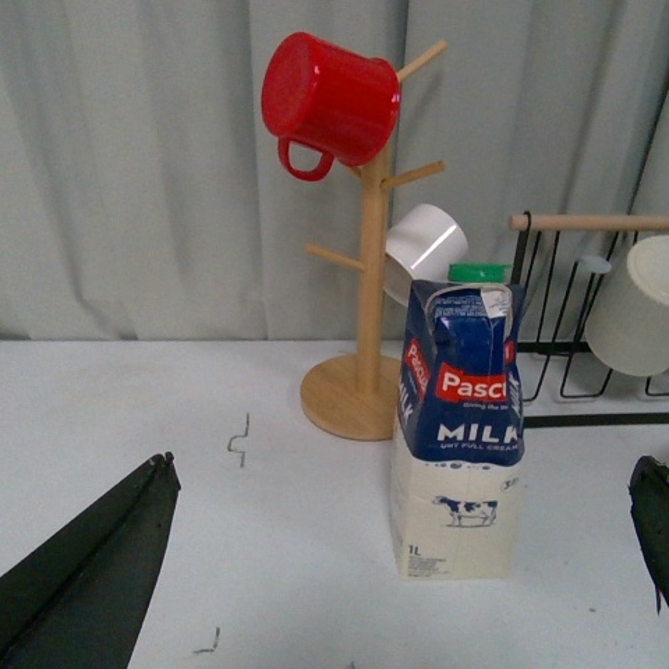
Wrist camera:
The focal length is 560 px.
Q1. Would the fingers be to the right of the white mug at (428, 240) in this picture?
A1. No

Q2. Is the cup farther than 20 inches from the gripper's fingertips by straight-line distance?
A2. No

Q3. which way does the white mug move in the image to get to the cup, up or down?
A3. Up

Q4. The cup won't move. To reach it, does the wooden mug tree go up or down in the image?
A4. Up

